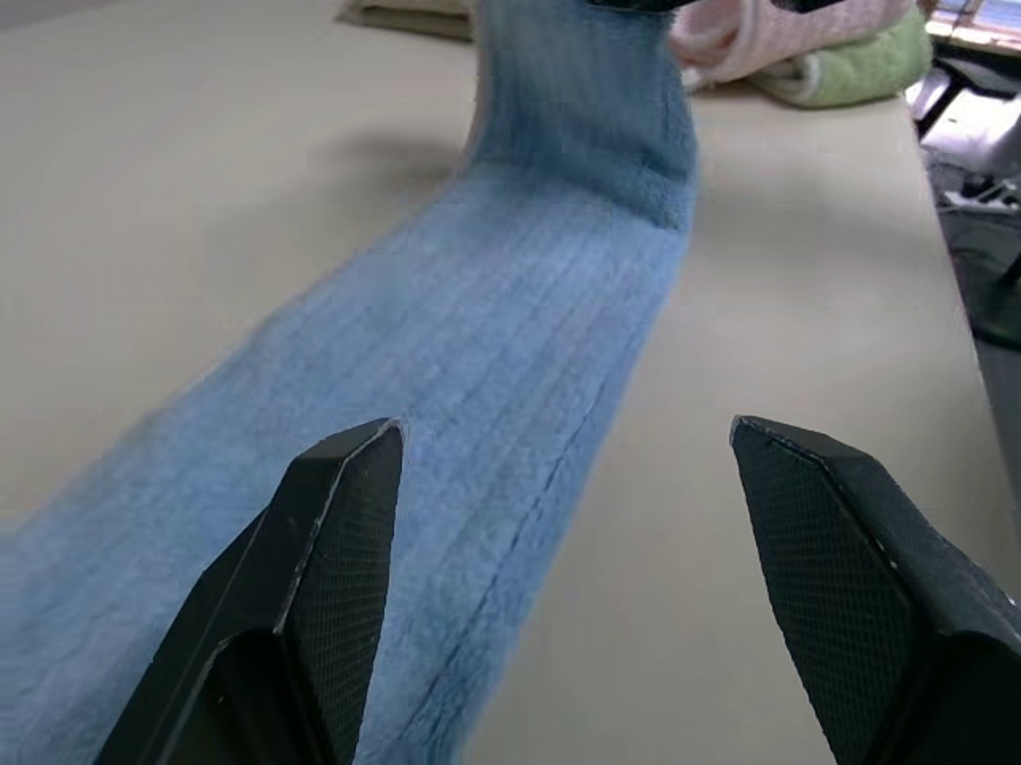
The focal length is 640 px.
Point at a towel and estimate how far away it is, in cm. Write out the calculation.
Location: (852, 72)
Endpoints: (837, 47), (859, 101)
Apparent span = √((859 − 837)² + (101 − 47)²) = 58 px
Physical span ≈ 4.3 cm
Depth = focal length × physical span ÷ apparent span = 640 × 4.3 ÷ 58 = 47.4 cm
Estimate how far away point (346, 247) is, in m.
0.258
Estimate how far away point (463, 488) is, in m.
0.169
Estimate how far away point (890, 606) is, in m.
0.062
